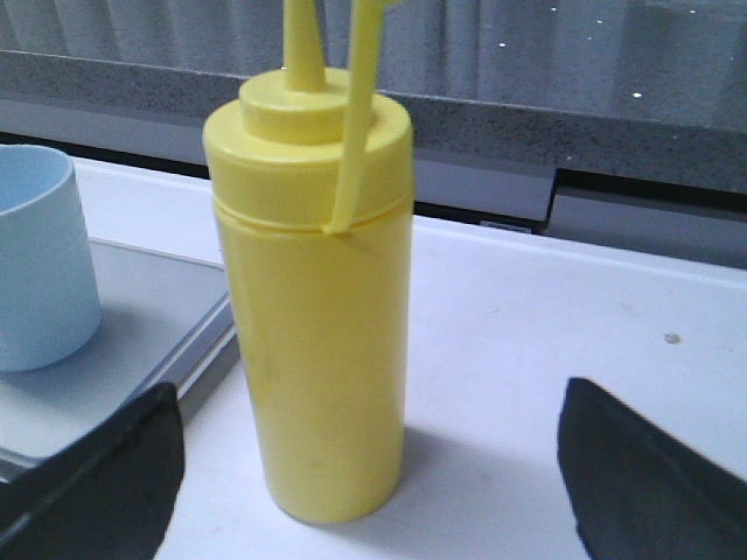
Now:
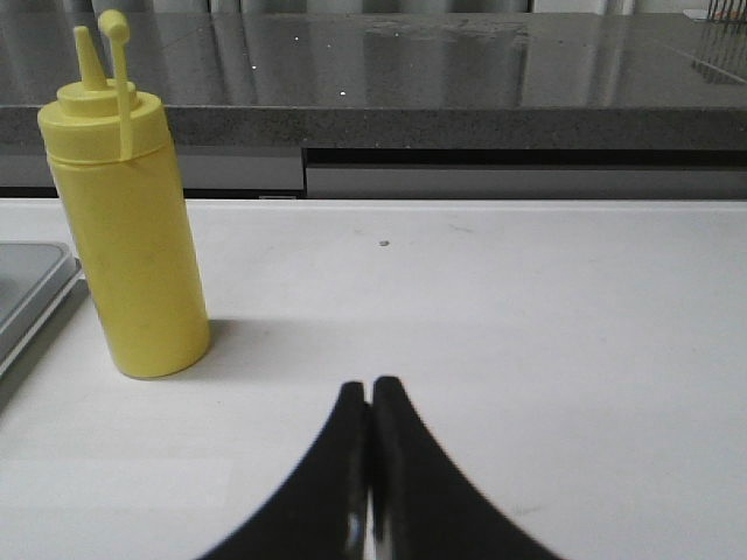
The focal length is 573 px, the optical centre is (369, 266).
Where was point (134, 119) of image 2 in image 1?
[366, 156]
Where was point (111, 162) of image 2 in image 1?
[313, 230]
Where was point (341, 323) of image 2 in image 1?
hidden
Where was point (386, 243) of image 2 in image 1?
[676, 338]
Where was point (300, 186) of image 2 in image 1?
[540, 215]
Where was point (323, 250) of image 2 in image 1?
[574, 331]
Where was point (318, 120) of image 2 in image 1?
[596, 134]
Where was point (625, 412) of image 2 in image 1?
out of view
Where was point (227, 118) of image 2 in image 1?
[464, 116]
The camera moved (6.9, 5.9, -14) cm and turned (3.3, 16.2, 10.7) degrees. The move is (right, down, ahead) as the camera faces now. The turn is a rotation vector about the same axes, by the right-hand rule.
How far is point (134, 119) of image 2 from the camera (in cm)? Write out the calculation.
Same point in image 1: (366, 156)
Lens distortion: small
Corrected for the turn = (366, 156) rotated by (-3.3, -16.2, -10.7) degrees = (182, 204)
Shift in y = 204 - 119 = 85 px
Pixels from centre = 204 - 266 = -62 px
Depth = (focal length * move down - pixels from centre * move ahead) / shift = (573 * 5.9 - (-62) * (-14)) / 85 = (3380.7 - 868) / 85 = 2512.7 / 85 = 29.6 cm
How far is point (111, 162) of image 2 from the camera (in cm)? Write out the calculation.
Same point in image 1: (313, 230)
Lens distortion: small
Corrected for the turn = (313, 230) rotated by (-3.3, -16.2, -10.7) degrees = (138, 289)
Shift in y = 289 - 162 = 127 px
Pixels from centre = 289 - 266 = 23 px
Depth = (focal length * move down - pixels from centre * move ahead) / shift = (573 * 5.9 - 23 * (-14)) / 127 = (3380.7 - (-322)) / 127 = 3702.7 / 127 = 29.2 cm
